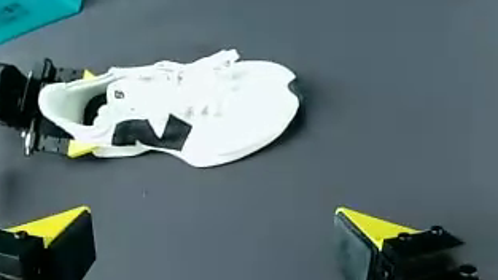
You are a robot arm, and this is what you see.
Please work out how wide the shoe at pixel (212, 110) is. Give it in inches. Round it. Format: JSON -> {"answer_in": 4}
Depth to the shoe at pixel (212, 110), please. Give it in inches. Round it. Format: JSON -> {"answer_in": 13}
